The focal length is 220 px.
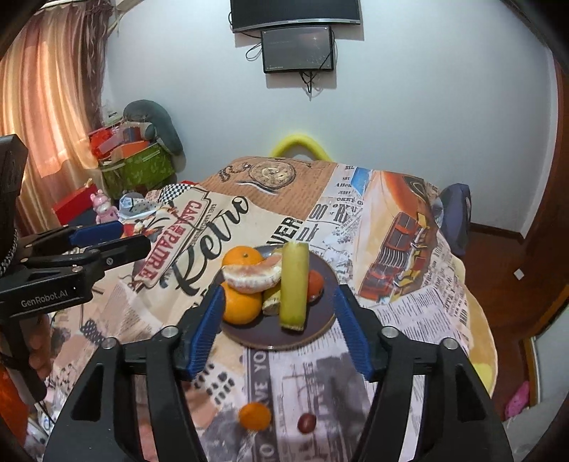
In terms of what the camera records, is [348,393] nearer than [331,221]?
Yes

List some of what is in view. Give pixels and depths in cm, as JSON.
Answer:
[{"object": "small mandarin", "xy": [254, 415], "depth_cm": 16.5}, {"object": "small dark red fruit", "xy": [306, 423], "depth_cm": 16.8}, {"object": "dark round plate", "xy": [319, 319], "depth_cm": 27.7}, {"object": "green bag", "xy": [138, 171], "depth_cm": 123.1}, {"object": "peeled mandarin", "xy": [253, 278], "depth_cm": 26.5}, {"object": "yellow-green cane stalk", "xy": [294, 284], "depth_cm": 26.3}]

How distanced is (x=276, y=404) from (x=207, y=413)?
0.08m

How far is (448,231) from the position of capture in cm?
101.2

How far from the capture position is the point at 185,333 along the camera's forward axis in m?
0.07

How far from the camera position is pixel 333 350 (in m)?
0.25

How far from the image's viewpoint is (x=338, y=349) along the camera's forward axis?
0.818ft

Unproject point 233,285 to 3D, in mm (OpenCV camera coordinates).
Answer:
(-54, 61, 260)

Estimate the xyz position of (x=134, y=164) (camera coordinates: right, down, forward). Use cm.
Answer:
(-95.4, -47.2, 119.3)

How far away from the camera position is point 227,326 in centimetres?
27.2

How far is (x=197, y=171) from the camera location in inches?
62.09

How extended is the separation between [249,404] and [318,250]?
28.6 cm

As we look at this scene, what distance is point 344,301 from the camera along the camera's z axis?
0.333 feet

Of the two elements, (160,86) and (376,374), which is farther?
(160,86)

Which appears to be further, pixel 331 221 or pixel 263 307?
pixel 331 221

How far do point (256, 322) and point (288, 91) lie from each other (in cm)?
125.8

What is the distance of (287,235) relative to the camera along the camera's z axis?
1.442 ft

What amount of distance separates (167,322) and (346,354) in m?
0.26
